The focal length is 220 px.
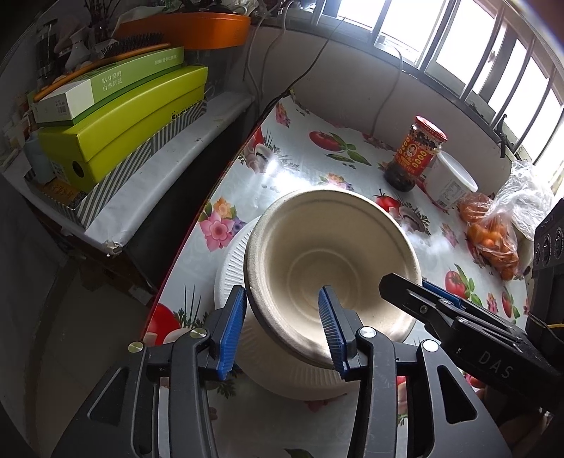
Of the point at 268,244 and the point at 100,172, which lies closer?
the point at 268,244

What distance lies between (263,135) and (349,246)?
20.8 cm

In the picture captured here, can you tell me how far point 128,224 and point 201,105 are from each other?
276 mm

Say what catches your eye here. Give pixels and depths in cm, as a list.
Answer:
- bowls (331, 260): 18.5 cm
- plates (232, 260): 17.7 cm

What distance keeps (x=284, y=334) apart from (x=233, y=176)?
7.21 inches

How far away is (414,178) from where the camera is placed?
324 millimetres

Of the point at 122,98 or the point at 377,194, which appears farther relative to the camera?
the point at 377,194

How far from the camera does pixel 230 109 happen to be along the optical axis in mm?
400

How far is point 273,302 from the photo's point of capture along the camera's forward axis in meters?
0.119

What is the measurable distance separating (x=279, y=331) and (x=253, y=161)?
22.1 centimetres

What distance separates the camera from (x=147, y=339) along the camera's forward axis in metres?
0.132

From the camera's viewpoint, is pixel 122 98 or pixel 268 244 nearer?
pixel 268 244

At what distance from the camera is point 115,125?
169mm

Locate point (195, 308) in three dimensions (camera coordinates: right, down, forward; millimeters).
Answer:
(-73, 61, 168)

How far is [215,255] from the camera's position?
0.198 metres

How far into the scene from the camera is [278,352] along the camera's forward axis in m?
0.152

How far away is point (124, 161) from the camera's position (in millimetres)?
209

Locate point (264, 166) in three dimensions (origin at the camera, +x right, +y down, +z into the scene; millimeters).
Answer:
(-22, -96, 282)
